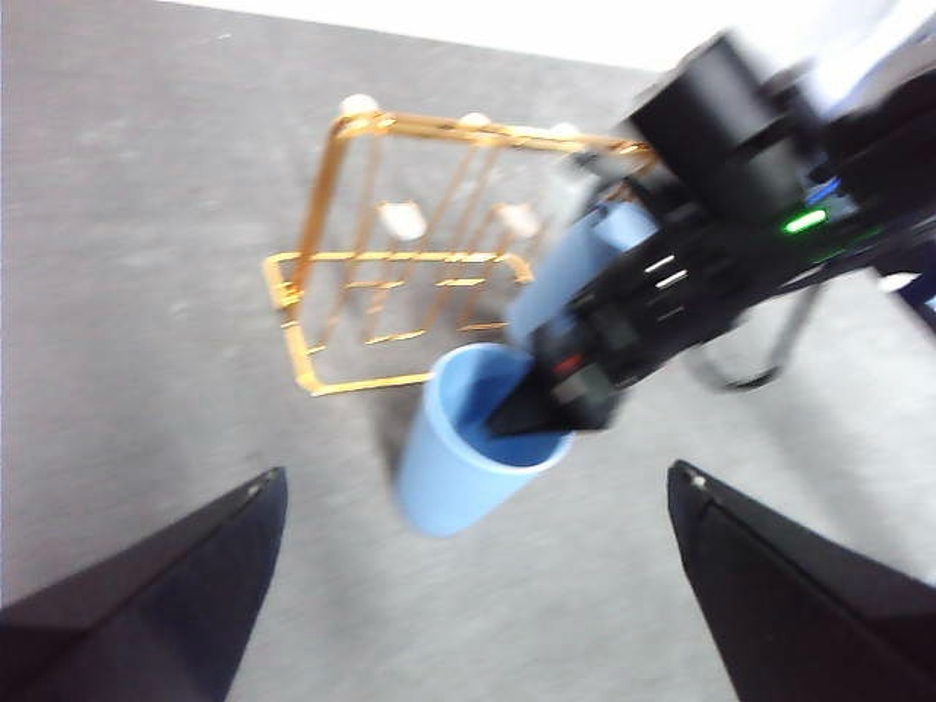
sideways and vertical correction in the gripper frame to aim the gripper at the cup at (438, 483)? Left 2.2 cm; down 12.0 cm.
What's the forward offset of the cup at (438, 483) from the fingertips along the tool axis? 19.5 cm.
